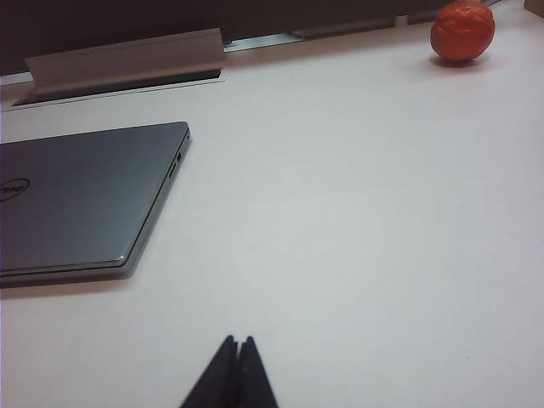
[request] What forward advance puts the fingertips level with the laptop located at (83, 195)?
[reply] 24 cm along the approach axis.
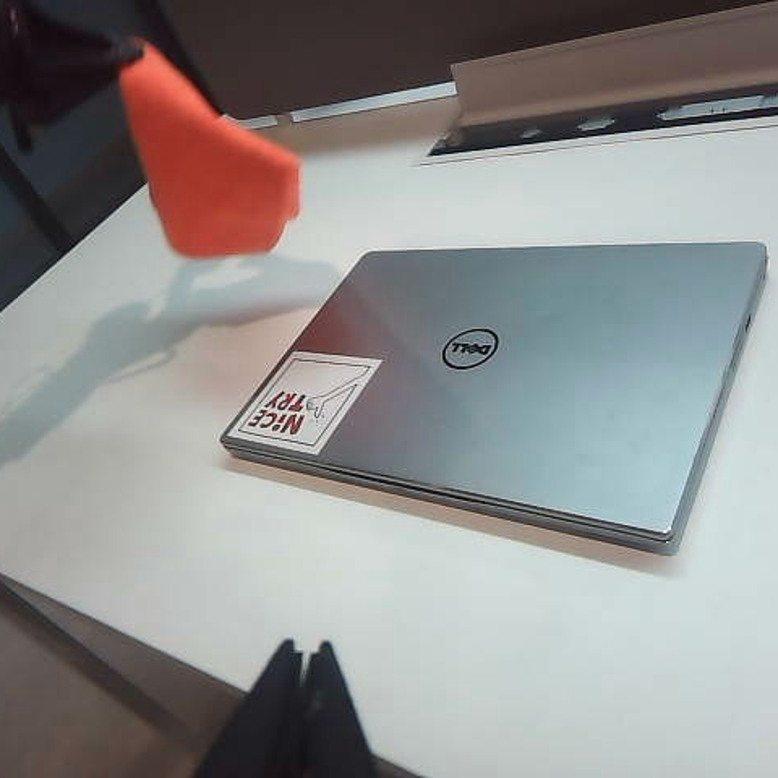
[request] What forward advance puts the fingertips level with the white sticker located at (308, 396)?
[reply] 39 cm along the approach axis.
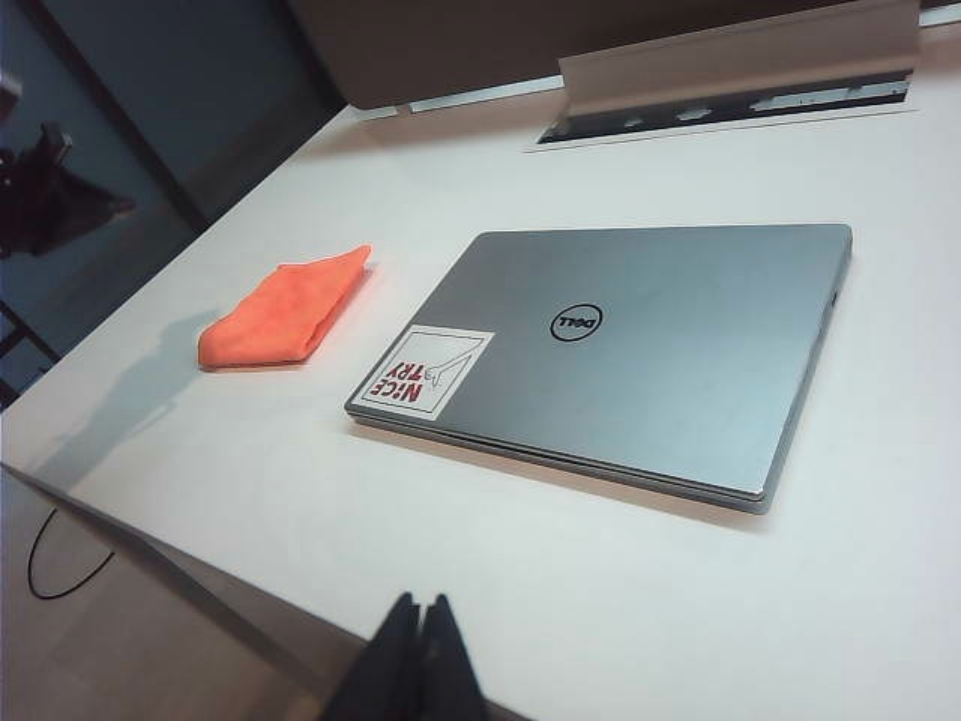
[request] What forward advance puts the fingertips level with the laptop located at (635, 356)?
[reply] 33 cm along the approach axis.
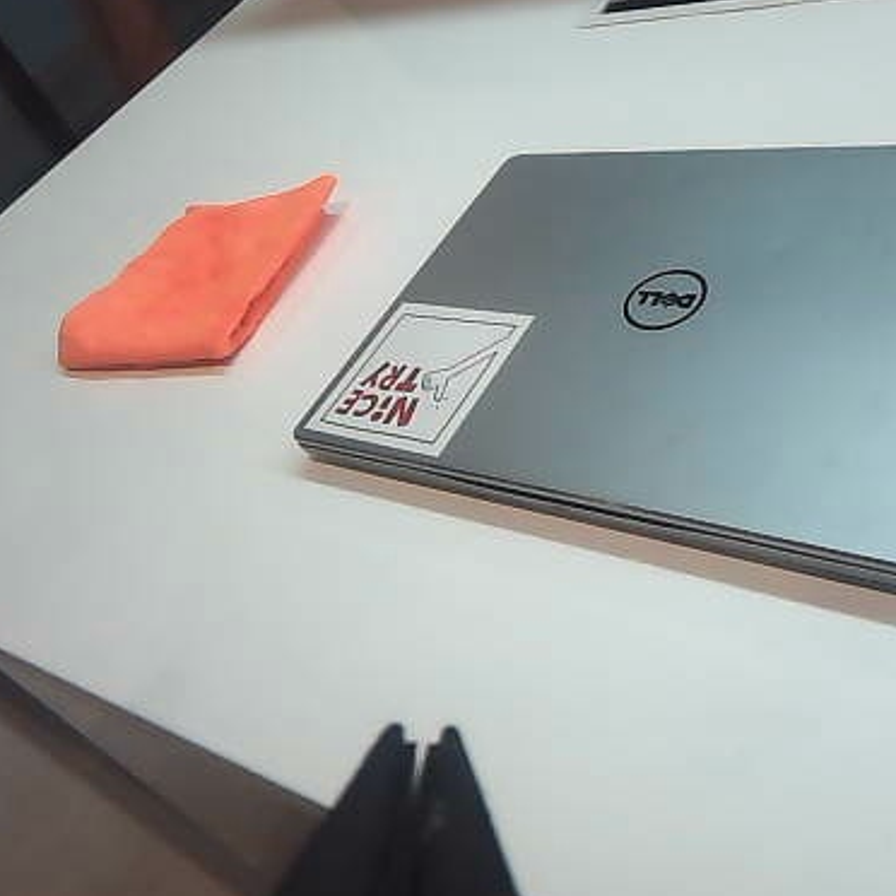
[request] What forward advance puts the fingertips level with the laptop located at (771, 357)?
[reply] 32 cm along the approach axis.
